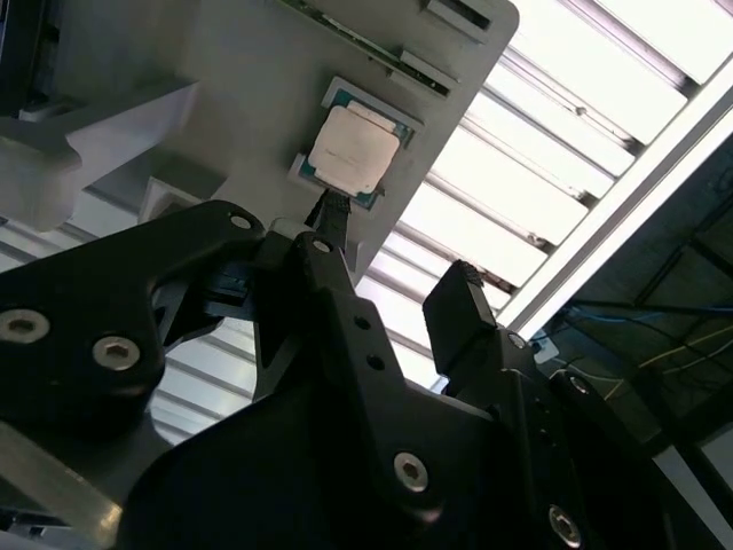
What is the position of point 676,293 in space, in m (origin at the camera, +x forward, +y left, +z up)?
(1.243, -0.863, -0.061)

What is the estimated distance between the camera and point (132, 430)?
65 millimetres

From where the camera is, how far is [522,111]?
0.266 meters

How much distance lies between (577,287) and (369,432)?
0.976 feet

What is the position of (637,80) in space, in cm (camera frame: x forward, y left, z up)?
(25.6, -15.6, 10.9)

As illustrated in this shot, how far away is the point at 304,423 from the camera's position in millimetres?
74

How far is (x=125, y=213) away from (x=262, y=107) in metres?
0.125

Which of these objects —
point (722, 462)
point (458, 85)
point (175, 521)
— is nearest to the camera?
point (175, 521)

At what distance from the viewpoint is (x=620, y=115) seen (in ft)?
0.871

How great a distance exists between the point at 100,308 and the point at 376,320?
1.95 inches

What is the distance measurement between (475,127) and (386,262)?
0.107 meters

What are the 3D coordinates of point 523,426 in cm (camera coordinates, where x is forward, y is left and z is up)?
(8.5, -3.0, -2.9)

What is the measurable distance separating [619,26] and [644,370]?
1.402 meters

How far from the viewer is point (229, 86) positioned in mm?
257

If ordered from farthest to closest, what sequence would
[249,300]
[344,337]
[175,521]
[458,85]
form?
[458,85] > [249,300] > [344,337] > [175,521]

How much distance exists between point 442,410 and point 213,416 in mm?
363

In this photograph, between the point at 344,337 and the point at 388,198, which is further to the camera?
the point at 388,198

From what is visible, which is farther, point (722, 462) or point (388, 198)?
point (722, 462)

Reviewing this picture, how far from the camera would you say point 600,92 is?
0.260 m

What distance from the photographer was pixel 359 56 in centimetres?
24.7

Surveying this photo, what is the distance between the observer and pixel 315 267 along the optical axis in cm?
10.5

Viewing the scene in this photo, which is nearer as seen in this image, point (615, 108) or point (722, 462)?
point (615, 108)

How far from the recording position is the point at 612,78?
25.6cm
